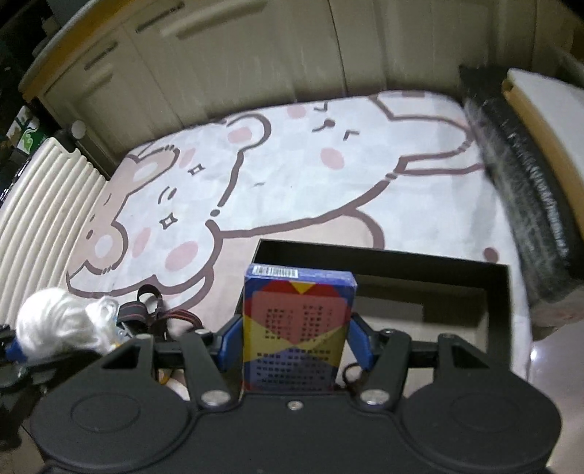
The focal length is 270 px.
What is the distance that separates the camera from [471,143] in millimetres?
298

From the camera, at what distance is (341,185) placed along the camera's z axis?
1.027ft

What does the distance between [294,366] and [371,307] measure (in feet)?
0.438

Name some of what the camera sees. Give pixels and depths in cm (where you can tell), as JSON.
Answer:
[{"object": "open black box", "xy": [500, 291], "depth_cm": 16.1}, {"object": "ribbed radiator", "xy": [41, 204]}]

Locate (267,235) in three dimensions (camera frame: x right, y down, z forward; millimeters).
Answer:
(-34, -20, 302)

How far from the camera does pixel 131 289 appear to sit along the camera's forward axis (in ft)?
1.045

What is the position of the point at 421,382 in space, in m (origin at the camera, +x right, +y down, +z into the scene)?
(0.097, 0.102, 0.180)

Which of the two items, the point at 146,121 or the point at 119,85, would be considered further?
the point at 146,121

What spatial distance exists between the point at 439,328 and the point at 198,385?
0.704ft

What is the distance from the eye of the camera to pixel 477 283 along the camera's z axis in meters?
0.186

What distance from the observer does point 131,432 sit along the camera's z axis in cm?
3.8

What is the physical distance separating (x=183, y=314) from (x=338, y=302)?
200 millimetres

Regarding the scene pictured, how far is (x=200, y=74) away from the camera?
0.396m

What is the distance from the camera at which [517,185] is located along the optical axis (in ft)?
0.681

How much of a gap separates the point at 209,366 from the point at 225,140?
0.429 metres

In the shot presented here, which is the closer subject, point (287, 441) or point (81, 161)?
point (287, 441)

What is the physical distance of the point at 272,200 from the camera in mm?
326
